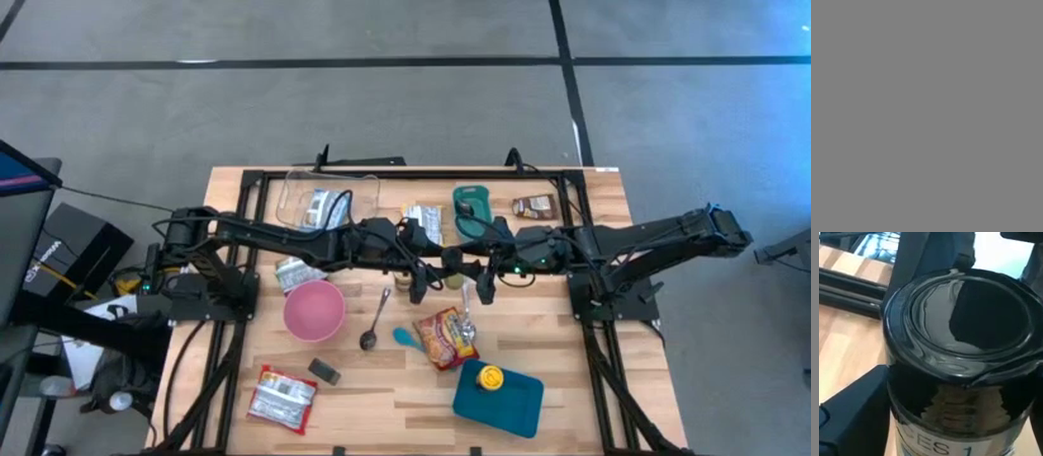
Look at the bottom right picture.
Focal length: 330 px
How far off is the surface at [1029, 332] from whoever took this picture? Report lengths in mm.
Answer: 80 mm from the camera.
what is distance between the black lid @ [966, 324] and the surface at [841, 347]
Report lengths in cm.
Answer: That's roughly 38.8 cm.
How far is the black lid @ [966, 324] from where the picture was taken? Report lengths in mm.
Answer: I'd say 82 mm.
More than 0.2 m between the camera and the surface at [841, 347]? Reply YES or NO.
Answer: YES
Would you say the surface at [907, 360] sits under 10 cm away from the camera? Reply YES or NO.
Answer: YES
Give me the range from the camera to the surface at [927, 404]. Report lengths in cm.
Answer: Close to 7.8 cm.
